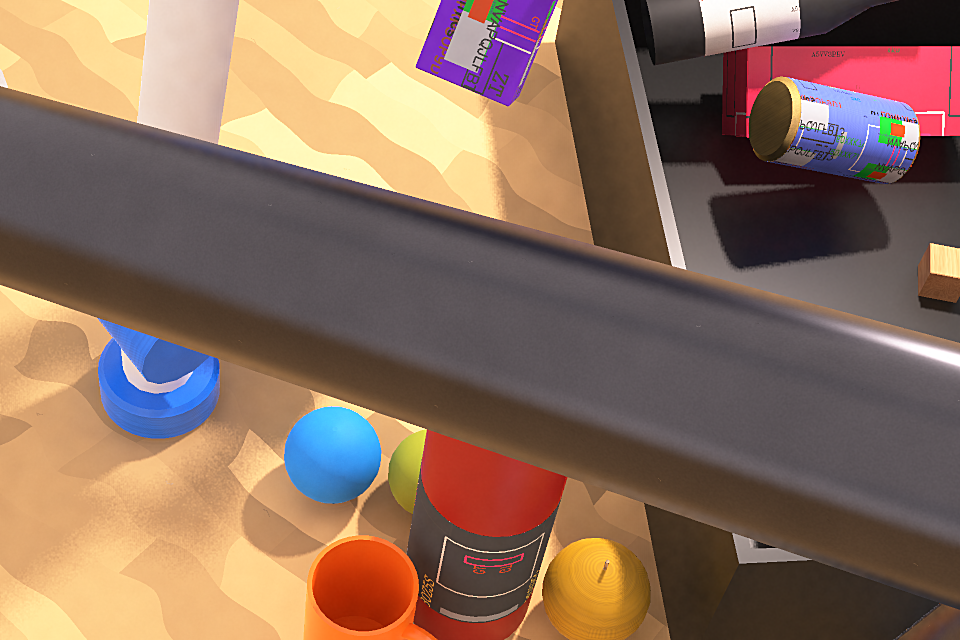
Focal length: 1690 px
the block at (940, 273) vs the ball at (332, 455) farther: The block
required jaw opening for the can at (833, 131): 0.06 meters
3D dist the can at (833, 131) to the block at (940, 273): 0.15 meters
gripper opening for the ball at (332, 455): 0.06 meters
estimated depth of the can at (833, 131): 1.28 meters
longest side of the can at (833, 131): 0.13 meters
